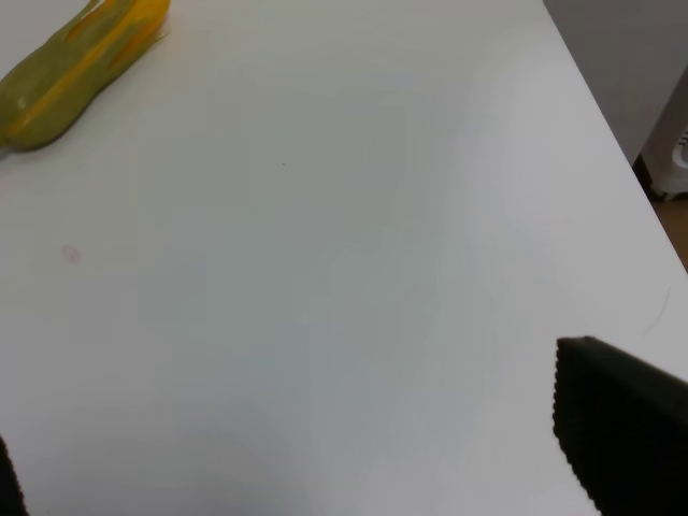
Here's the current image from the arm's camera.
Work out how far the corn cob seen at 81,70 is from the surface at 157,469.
0.258 m.
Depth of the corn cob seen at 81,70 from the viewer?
0.413 m.
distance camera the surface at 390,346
0.332 m.
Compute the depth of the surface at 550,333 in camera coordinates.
0.337 m.
